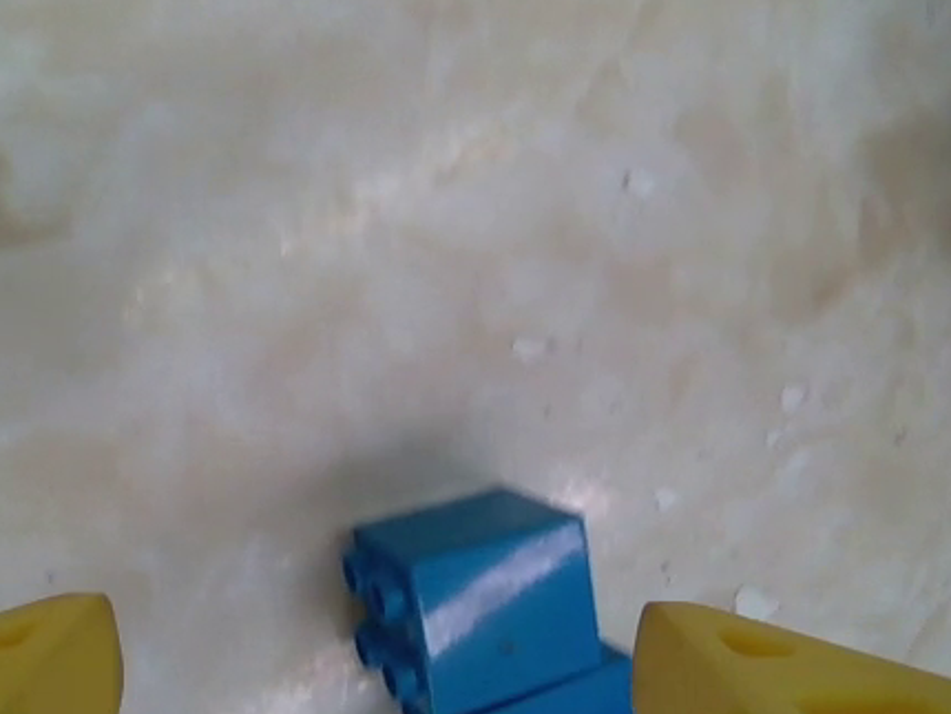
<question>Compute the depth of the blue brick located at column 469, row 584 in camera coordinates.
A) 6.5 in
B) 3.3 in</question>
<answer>A)</answer>
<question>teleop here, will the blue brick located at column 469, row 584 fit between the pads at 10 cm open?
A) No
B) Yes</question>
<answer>B)</answer>
